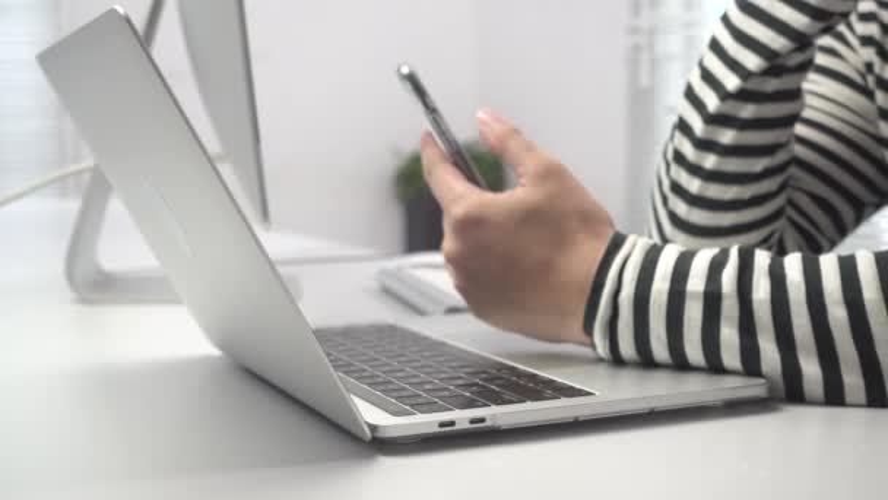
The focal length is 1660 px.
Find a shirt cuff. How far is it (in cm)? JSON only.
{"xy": [601, 281], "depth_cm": 81.3}
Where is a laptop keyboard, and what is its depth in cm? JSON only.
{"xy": [430, 372], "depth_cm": 78.3}
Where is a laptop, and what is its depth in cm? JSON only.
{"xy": [272, 317], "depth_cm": 69.9}
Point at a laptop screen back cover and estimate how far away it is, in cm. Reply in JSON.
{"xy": [190, 211], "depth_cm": 71.9}
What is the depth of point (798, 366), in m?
0.76
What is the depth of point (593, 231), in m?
0.82
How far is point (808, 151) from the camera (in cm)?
109.7
